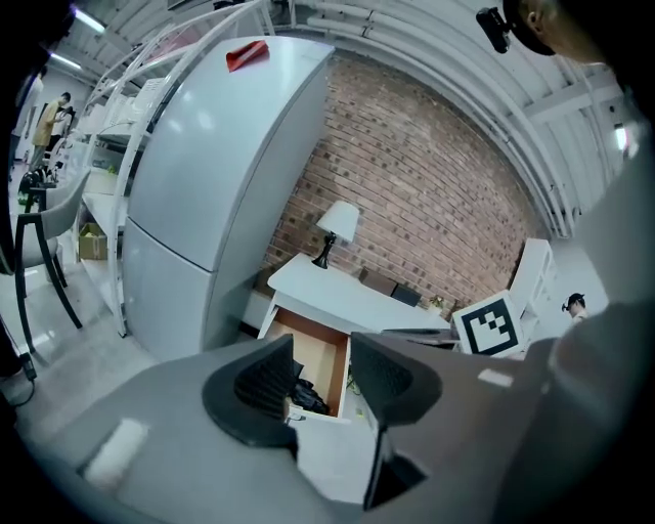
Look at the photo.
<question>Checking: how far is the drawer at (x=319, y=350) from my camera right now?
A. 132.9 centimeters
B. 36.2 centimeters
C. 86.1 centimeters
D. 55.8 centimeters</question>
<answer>D. 55.8 centimeters</answer>
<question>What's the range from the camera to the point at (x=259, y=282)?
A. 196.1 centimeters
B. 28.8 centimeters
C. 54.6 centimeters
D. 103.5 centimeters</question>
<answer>D. 103.5 centimeters</answer>
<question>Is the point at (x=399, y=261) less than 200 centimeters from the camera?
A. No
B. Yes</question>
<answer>B. Yes</answer>
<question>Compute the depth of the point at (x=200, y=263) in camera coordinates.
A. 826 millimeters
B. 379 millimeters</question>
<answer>B. 379 millimeters</answer>
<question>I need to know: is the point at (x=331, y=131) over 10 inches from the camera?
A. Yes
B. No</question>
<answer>A. Yes</answer>
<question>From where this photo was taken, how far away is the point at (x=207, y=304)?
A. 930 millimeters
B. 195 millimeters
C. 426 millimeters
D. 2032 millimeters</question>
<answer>C. 426 millimeters</answer>
